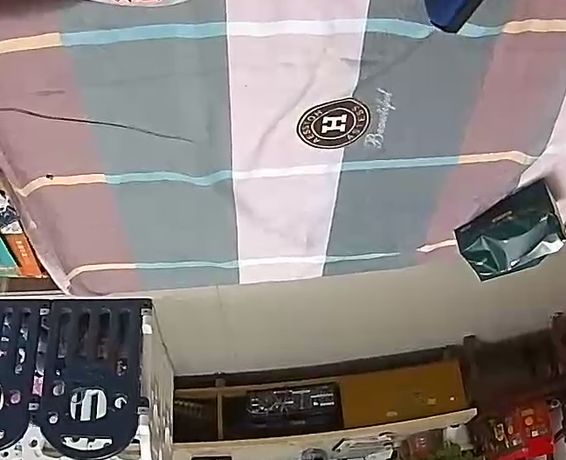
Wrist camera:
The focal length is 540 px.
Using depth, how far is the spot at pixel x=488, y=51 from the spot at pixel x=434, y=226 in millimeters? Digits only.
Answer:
324
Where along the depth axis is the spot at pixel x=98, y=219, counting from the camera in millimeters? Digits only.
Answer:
688
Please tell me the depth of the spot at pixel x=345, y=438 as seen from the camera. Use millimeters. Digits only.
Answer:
2450
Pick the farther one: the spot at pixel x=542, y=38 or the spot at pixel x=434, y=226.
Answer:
spot at pixel x=434, y=226
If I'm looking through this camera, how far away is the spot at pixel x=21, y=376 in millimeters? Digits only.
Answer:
1699
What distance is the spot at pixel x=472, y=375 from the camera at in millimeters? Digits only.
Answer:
2558
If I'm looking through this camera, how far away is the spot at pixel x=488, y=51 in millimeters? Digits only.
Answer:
524
